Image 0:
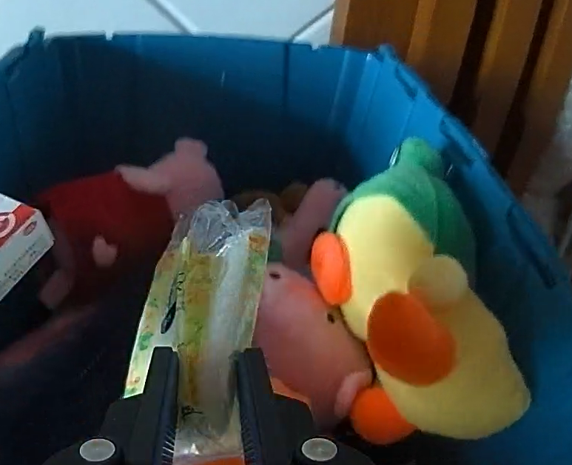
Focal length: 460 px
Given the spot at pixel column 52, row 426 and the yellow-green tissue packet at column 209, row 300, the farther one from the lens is the spot at pixel column 52, row 426.
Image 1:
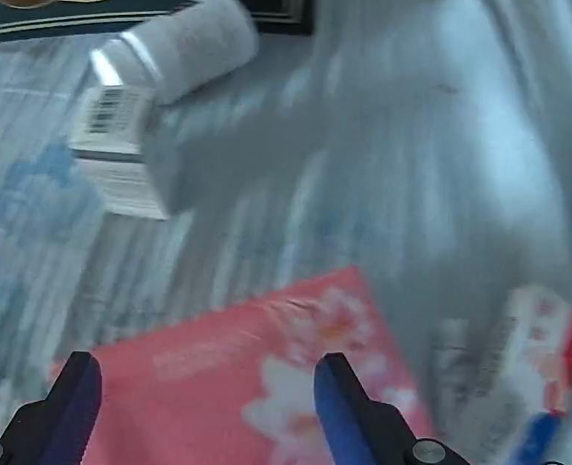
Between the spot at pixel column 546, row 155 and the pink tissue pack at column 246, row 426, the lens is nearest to the pink tissue pack at column 246, row 426.
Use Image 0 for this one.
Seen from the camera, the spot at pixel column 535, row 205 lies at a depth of 0.86 metres.
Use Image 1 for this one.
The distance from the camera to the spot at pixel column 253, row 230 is 0.19 metres.
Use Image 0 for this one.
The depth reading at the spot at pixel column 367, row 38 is 0.60 metres.
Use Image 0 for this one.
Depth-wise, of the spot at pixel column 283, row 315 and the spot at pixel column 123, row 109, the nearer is the spot at pixel column 283, row 315.
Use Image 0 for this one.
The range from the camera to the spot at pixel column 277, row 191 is 0.48 metres.
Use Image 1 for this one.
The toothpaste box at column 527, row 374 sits 0.15 metres from the camera.
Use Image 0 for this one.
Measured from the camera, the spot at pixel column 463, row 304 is 0.19 metres away.
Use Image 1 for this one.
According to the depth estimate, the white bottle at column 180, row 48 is 0.19 metres from the camera.
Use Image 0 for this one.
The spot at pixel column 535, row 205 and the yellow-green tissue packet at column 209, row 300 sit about 0.92 metres from each other.
